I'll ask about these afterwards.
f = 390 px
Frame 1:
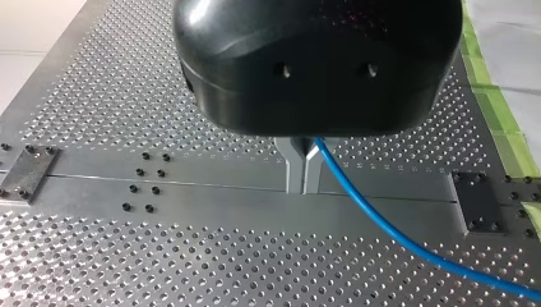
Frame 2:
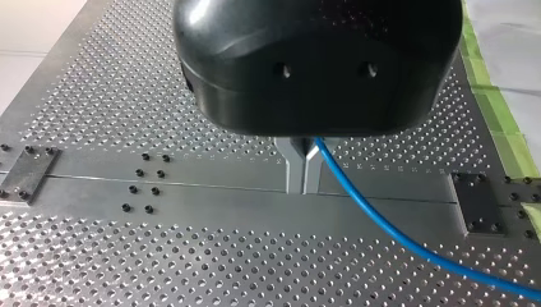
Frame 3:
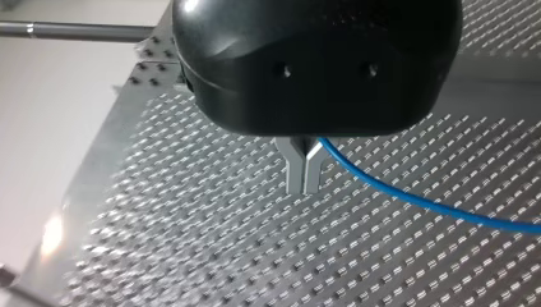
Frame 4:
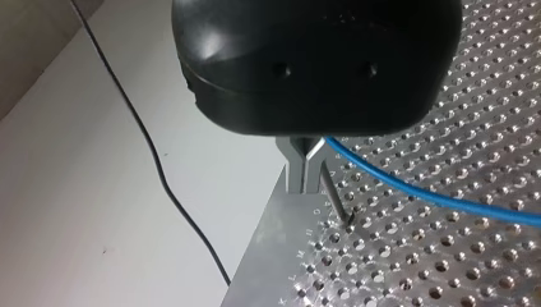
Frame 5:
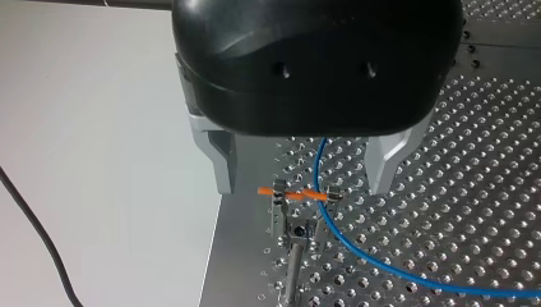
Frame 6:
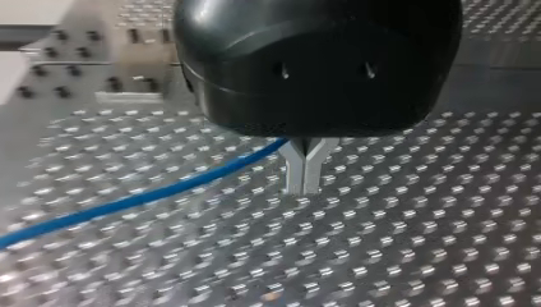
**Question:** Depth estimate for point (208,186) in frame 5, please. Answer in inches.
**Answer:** 15 inches.

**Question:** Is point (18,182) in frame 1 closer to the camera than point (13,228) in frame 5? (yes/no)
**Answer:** No.

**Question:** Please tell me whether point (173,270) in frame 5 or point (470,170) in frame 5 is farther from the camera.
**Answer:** Point (470,170) in frame 5.

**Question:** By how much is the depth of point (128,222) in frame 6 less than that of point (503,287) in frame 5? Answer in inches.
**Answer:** 3 inches.

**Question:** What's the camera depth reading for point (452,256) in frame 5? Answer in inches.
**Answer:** 13 inches.

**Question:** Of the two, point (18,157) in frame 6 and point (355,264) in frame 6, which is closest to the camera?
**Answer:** Point (355,264) in frame 6.

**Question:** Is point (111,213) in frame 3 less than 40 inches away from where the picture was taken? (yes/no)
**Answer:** Yes.

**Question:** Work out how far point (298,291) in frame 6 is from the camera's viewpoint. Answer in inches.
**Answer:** 9 inches.

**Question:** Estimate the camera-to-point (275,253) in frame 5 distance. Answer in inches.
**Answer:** 13 inches.

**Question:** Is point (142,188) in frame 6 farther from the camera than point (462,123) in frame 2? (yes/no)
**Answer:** No.

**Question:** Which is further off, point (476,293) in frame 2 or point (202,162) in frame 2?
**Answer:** Point (202,162) in frame 2.

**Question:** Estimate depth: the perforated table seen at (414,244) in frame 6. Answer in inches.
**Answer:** 9 inches.

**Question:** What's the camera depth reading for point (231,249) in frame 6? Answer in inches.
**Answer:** 9 inches.

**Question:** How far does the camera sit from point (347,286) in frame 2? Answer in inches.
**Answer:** 18 inches.

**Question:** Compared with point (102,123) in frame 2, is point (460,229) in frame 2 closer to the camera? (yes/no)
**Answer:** Yes.

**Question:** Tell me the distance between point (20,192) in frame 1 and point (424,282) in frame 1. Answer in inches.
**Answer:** 21 inches.

